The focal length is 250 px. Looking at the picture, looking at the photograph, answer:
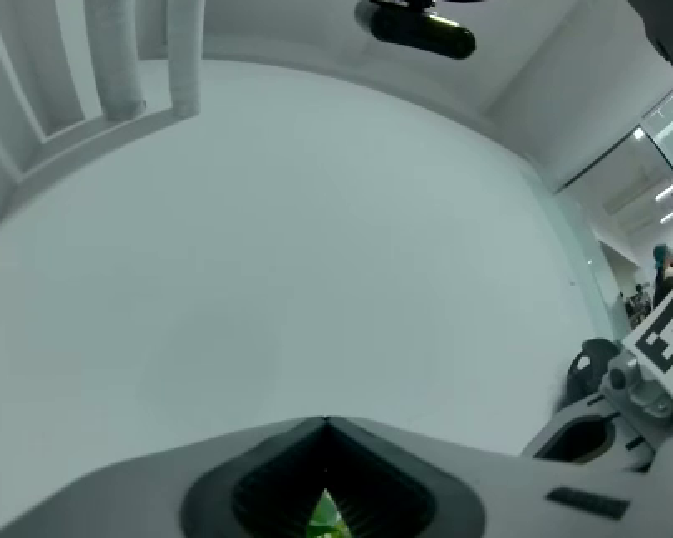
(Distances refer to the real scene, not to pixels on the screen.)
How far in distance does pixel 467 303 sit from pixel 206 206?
2.373 feet

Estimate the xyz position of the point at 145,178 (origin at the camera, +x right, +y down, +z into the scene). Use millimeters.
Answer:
(-464, -236, 510)

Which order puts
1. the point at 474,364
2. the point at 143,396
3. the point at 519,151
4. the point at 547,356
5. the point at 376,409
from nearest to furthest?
the point at 143,396, the point at 376,409, the point at 474,364, the point at 547,356, the point at 519,151

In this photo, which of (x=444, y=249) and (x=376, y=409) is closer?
(x=376, y=409)

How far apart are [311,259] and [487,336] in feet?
1.76

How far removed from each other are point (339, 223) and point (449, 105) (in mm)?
1743

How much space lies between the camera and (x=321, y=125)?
83.9 cm

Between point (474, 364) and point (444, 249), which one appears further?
point (444, 249)

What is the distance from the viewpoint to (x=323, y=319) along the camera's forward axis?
1.621 feet

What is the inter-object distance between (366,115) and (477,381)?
3.490 feet

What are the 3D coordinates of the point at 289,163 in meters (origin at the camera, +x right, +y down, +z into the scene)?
(-0.128, -0.302, 0.684)

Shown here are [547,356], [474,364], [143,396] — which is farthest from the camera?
[547,356]

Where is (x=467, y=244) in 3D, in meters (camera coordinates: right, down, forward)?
(0.436, -0.086, 0.791)

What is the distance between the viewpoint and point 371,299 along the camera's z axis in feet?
1.82

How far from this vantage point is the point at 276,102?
836mm

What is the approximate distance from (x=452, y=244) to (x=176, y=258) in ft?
2.48

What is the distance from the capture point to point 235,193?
57.2cm

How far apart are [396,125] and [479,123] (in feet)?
4.33

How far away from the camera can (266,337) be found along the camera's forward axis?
1.436ft

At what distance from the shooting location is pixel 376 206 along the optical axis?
0.71 m

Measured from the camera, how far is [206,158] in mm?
599

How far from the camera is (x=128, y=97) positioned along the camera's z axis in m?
0.55
